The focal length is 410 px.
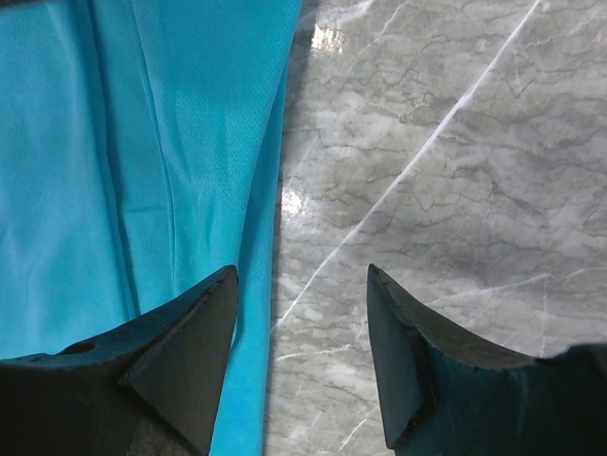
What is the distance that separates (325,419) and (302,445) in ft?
0.089

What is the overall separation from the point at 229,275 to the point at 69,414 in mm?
85

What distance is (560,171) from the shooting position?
0.173 meters

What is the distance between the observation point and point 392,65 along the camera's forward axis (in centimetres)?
17.6

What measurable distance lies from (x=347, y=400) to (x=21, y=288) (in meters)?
0.213

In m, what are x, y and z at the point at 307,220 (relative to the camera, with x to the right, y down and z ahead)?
(0.002, -0.004, 0.207)

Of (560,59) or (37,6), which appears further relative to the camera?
(37,6)

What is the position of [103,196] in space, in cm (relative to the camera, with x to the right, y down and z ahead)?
(-10.7, -1.7, 21.9)

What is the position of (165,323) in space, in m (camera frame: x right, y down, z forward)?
(-0.031, 0.022, 0.093)

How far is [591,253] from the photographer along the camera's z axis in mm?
180

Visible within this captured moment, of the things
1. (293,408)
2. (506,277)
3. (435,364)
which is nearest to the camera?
(435,364)

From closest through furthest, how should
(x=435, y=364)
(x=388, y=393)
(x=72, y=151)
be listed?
(x=435, y=364) < (x=388, y=393) < (x=72, y=151)

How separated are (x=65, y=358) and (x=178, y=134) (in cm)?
14.7

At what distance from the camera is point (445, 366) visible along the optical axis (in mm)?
61

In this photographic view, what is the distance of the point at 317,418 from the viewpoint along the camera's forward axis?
0.244m

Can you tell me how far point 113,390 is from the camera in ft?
0.201

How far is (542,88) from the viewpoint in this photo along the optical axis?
0.165 metres

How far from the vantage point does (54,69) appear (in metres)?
0.205

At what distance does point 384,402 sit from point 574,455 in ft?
0.263

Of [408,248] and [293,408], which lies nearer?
[408,248]

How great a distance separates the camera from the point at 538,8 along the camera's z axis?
0.157 metres

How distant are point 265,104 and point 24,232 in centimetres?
17.3

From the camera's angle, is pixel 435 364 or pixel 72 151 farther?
pixel 72 151
